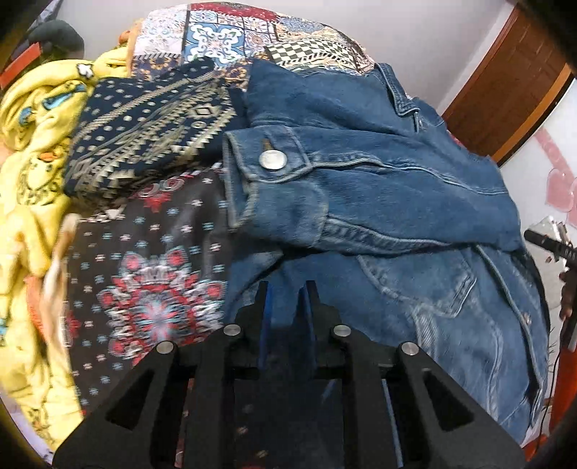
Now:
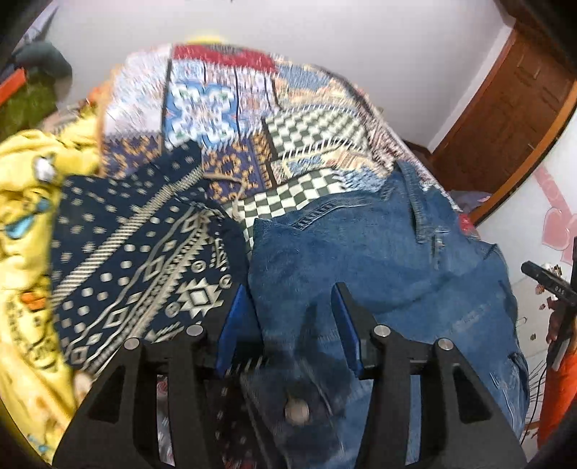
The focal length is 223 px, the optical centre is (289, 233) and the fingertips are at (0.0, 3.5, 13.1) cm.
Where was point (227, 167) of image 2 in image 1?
[234, 74]
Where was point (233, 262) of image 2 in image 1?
[234, 101]
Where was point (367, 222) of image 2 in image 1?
[344, 83]
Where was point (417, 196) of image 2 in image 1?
[392, 82]
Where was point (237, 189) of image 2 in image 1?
[241, 82]
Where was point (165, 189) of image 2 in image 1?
[184, 80]
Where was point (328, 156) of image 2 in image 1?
[317, 62]
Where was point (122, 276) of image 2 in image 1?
[141, 117]
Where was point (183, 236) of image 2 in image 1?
[196, 92]
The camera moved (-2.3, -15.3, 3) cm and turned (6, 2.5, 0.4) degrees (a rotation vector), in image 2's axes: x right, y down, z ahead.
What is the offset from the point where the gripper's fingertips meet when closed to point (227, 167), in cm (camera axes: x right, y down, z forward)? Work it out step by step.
Same point in image 1: (234, 74)
Lens distortion: too large to triangulate
Depth by eye ≈ 31.1 cm
Right of the camera ≈ -9.2 cm
Down from the camera ≈ -9.8 cm
Offset = (right, down, depth) - fingertips = (-9.2, -9.8, 31.1) - (0.0, 3.5, 13.1) = (-9.2, -13.3, 18.0) cm
Would the fingertips close on that exact spot? no
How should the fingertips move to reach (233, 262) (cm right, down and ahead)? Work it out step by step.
Same point in image 1: (234, 101)
Lens distortion: too large to triangulate
Depth by eye ≈ 18.9 cm
Right of the camera ≈ -4.8 cm
Down from the camera ≈ 2.6 cm
Offset = (right, down, depth) - fingertips = (-4.8, 2.6, 18.9) - (0.0, 3.5, 13.1) = (-4.8, -0.9, 5.8) cm
Would the fingertips close on that exact spot? no
